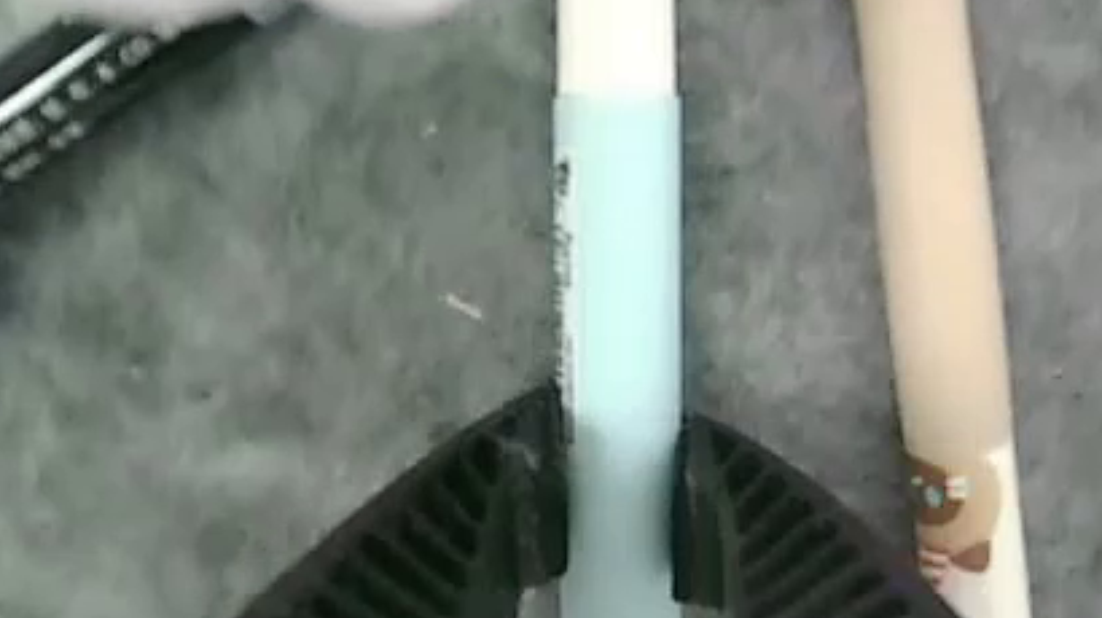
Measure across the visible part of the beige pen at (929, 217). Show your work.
True size ≈ 1.1 cm
Edges: (877, 223), (989, 211)
Size in the image = √((989 − 877)² + (223 − 211)²) = 113 px
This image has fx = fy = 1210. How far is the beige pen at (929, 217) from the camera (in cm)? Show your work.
Depth = focal length × true size / size in the image = 1210 × 1.1 / 113 = 11.8 cm
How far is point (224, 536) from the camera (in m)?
0.123
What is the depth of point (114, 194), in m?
0.117
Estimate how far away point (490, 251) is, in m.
0.120
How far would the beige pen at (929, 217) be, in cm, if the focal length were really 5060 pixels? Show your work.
Depth = focal length × true size / size in the image = 5060 × 1.1 / 113 = 49.3 cm
